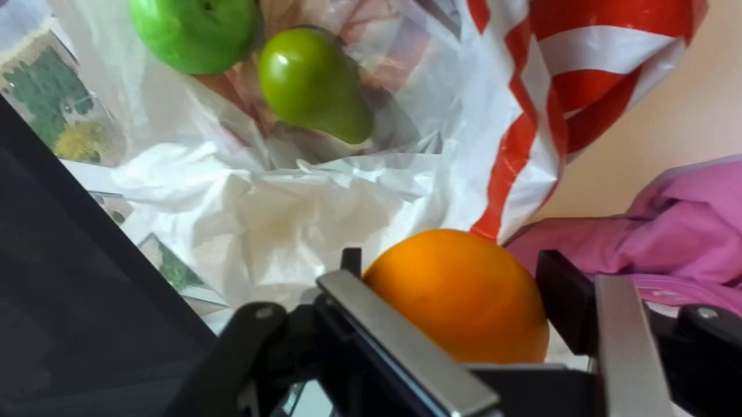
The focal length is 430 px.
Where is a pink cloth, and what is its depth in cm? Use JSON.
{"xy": [690, 226], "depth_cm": 28.3}
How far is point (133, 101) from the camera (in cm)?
29.9
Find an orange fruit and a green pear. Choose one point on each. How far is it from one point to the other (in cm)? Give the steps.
Orange fruit: at (457, 302), depth ≈ 13.6 cm
Green pear: at (313, 83), depth ≈ 27.9 cm
Gap in the image plane ≈ 13.1 cm
Depth gap = 27.9 − 13.6 = 14.3 cm
Total distance = √(gap in the image plane² + depth gap²) = √(13.1² + 14.3²) = 19.4 cm
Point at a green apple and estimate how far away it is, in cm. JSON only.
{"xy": [195, 32], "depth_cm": 26.2}
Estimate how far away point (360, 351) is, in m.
0.096
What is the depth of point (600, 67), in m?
0.231
